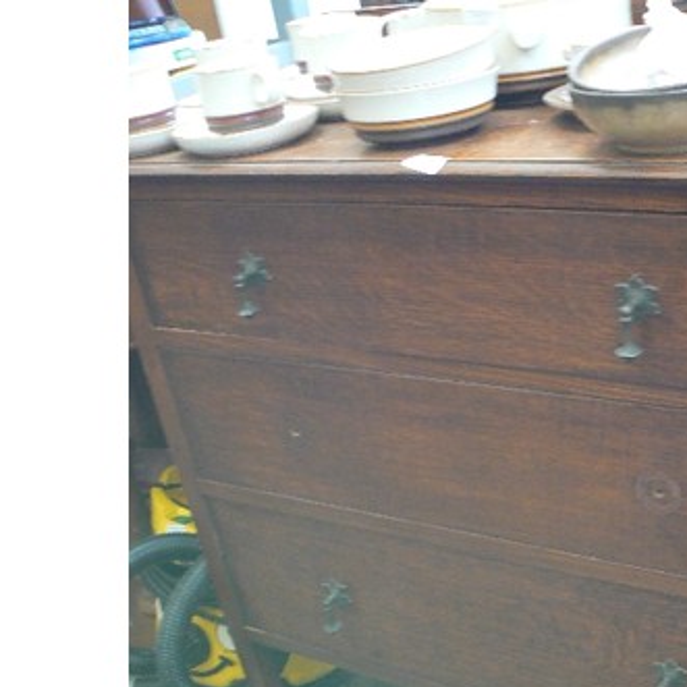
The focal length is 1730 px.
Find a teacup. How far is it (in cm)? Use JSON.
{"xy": [239, 86], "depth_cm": 177.1}
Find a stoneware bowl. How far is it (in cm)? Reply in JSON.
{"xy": [627, 69], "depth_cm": 156.8}
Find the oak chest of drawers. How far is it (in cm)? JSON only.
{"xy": [555, 432], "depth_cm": 169.3}
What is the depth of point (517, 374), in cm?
168.1
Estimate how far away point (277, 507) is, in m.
1.979
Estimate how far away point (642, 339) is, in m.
1.590
